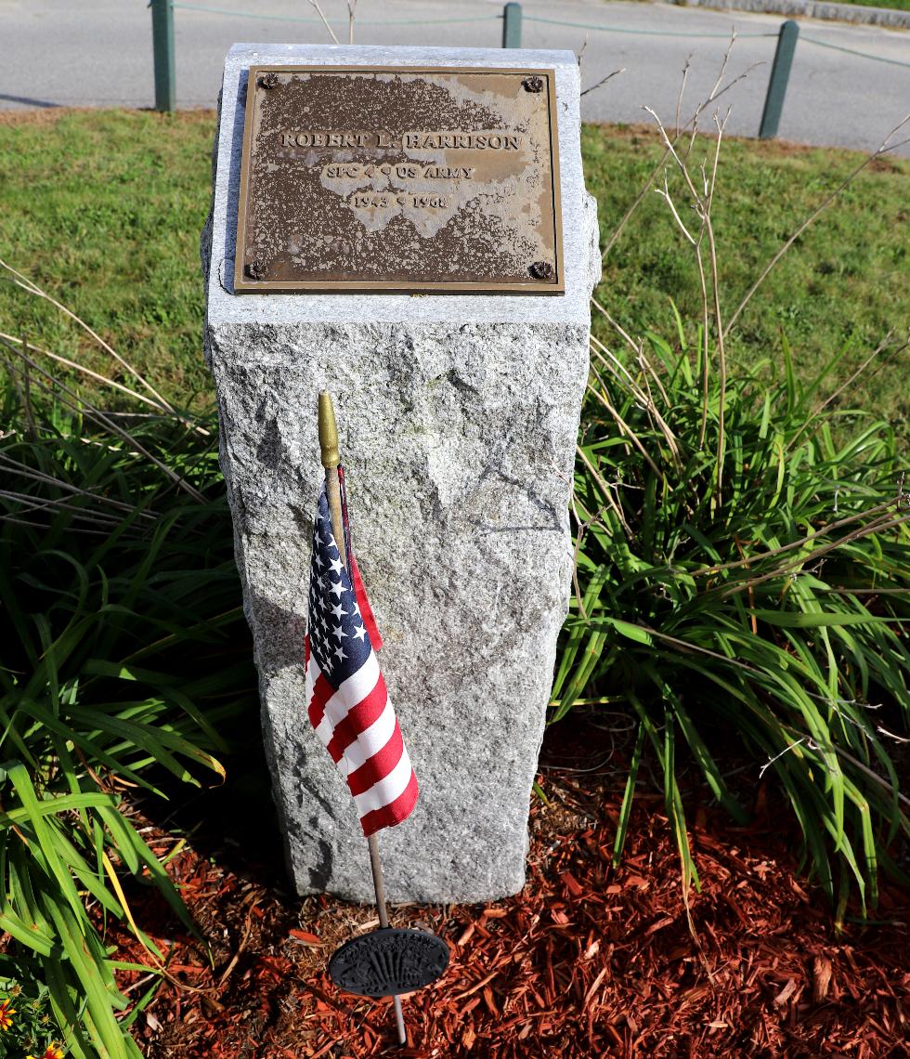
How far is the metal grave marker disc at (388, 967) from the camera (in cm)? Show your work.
Edge pixels: (329, 961), (449, 960)
True span ≈ 27.0 cm
Span in the image = √((449 - 329)² + (961 - 960)²) = 120 px
Focal length ≈ 1020 px
Depth = focal length · true span / span in the image = 1020 · 27.0 / 120 = 229.5 cm
